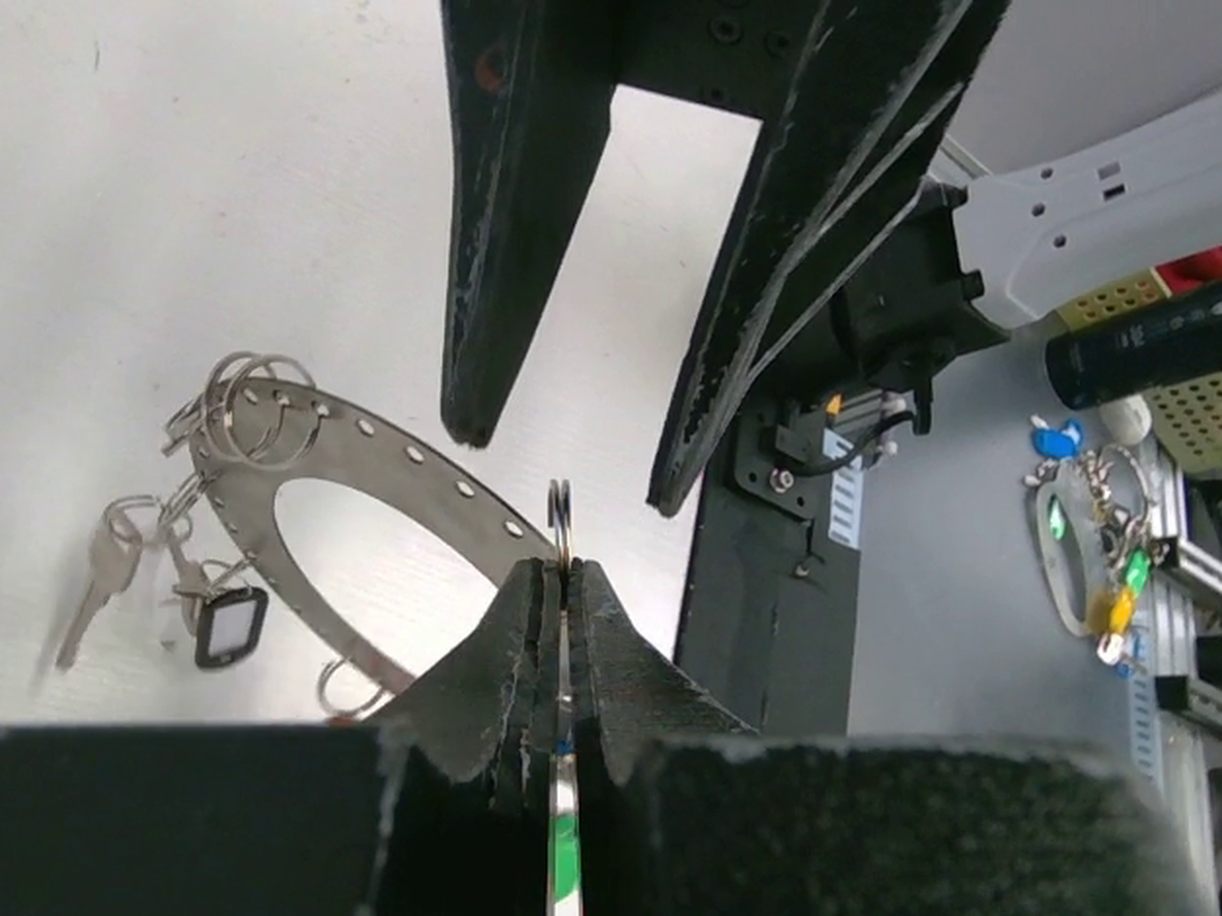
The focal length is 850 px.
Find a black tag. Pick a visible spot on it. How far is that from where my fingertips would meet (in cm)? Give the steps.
Where the fingertips would meet: pixel (564, 580), depth ≈ 14.9 cm
Black tag: pixel (232, 614), depth ≈ 32.8 cm
Ahead = object depth − fingertip depth = 32.8 − 14.9 = 17.9 cm
Right of the fingertips ≈ -13.1 cm
Down from the fingertips ≈ 3.6 cm
Straight-line distance = √(ahead² + right² + down²) = √(17.9² + (-13.1)² + 3.6²) = 22.5 cm
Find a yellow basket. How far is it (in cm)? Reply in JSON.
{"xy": [1215, 433], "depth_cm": 77.7}
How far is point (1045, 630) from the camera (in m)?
0.631
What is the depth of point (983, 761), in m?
0.033
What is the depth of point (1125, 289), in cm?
71.1
